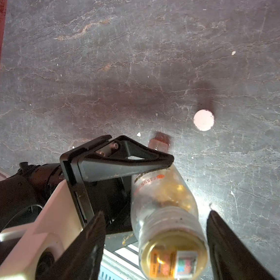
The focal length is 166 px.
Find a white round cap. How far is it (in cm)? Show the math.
Position in the image: (204, 119)
Opposite edges: (193, 120), (214, 120)
Apparent size = 214 - 193 = 21 px
True size ≈ 3.1 cm
Depth = focal length × true size / apparent size = 166 × 3.1 / 21 = 24.5 cm
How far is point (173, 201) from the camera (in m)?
0.108
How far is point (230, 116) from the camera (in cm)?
31.4
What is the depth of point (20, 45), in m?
0.484
